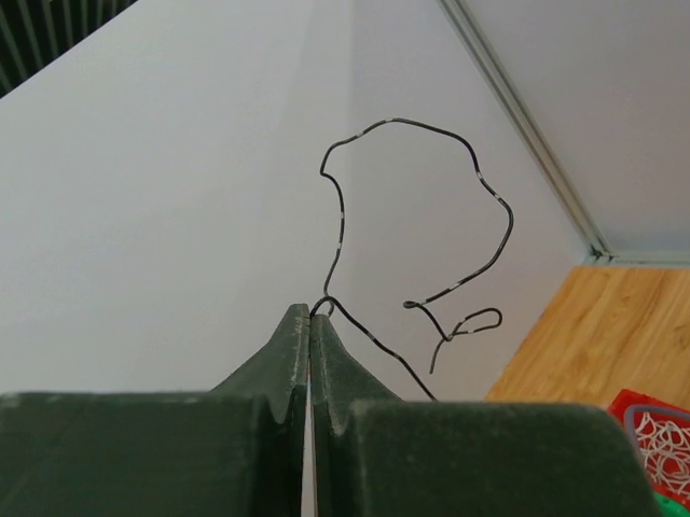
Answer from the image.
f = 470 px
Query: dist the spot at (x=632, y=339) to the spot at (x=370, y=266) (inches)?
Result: 19 in.
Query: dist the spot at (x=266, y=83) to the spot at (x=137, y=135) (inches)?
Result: 9 in.
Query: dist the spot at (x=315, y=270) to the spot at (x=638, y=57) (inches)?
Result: 25 in.
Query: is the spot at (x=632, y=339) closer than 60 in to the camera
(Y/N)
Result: Y.
